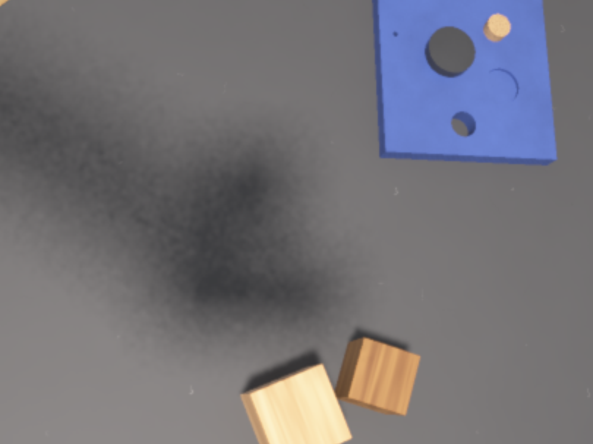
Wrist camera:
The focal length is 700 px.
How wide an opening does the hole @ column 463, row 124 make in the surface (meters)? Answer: 0.020
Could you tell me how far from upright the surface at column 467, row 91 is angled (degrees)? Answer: 90
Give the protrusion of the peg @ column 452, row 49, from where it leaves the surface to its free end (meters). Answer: 0.008
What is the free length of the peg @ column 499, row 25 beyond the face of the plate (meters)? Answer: 0.008
